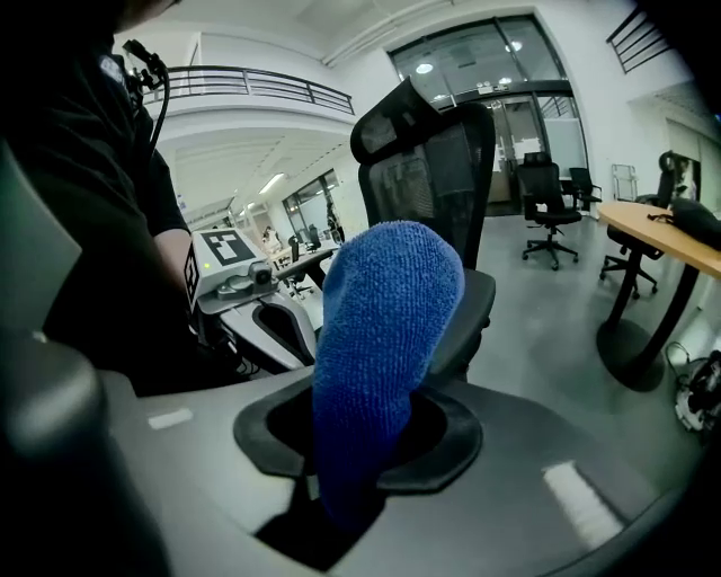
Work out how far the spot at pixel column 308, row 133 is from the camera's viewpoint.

206.0 centimetres or so.

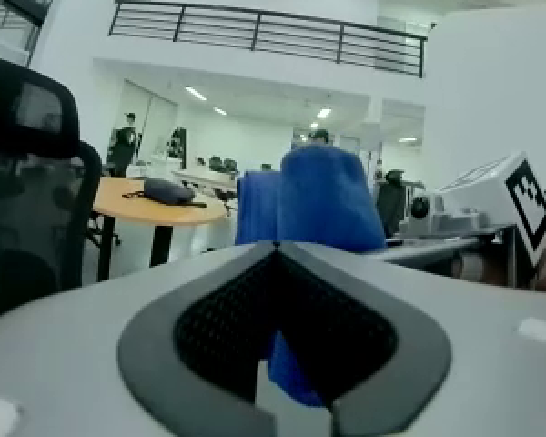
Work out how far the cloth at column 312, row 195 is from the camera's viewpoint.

14.6 centimetres or so.

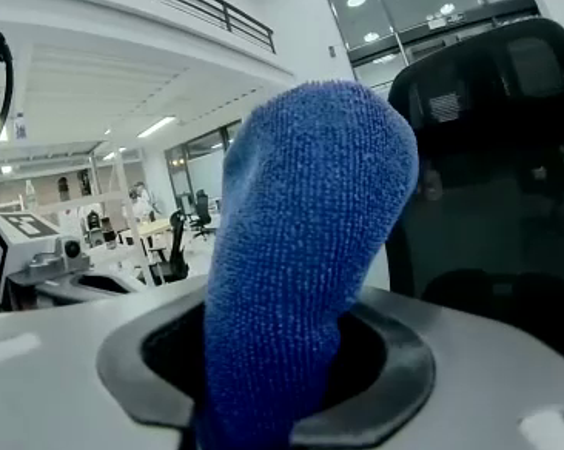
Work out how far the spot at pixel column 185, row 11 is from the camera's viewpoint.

180.1 centimetres or so.

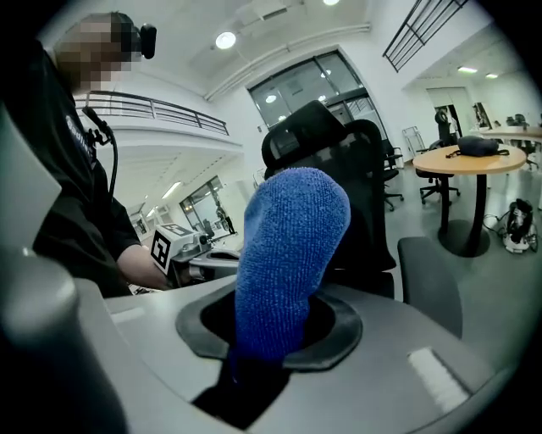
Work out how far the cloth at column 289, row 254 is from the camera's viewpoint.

6.1 centimetres or so.

